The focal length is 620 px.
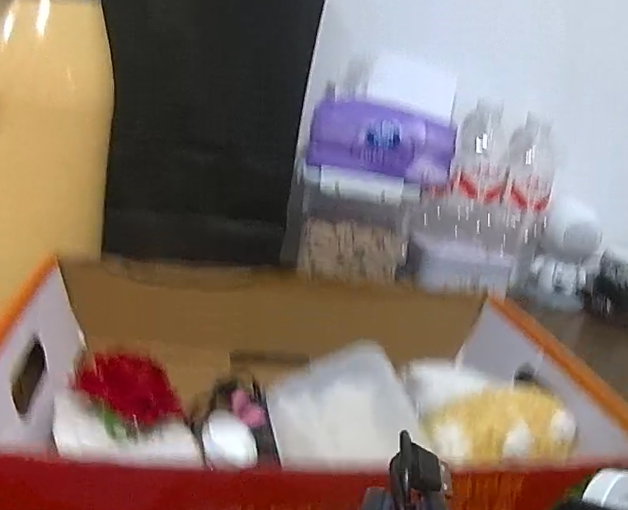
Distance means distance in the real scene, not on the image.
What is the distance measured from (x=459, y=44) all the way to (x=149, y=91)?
0.359 metres

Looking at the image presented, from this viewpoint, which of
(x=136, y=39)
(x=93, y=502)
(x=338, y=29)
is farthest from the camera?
(x=338, y=29)

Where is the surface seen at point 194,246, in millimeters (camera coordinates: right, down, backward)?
(-117, -10, -594)

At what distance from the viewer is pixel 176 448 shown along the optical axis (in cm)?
30.0

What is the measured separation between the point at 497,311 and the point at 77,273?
30.6cm

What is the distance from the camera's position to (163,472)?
0.204m

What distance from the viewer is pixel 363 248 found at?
1.965 ft

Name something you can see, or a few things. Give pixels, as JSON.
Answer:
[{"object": "small black clip", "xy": [416, 470]}]

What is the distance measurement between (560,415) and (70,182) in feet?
1.234

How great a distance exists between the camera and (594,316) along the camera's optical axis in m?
0.714

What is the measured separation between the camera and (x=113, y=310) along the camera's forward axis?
1.376 feet

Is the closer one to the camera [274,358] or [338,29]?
[274,358]

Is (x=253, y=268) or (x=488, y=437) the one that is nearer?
(x=488, y=437)

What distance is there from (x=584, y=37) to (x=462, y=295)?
0.460m

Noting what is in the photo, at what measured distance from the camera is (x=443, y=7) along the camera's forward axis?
0.672 m

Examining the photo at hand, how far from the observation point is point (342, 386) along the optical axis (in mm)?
283

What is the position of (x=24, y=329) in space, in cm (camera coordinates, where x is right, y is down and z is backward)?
(-16.2, 3.5, -31.4)

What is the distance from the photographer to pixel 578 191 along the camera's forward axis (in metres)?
0.764
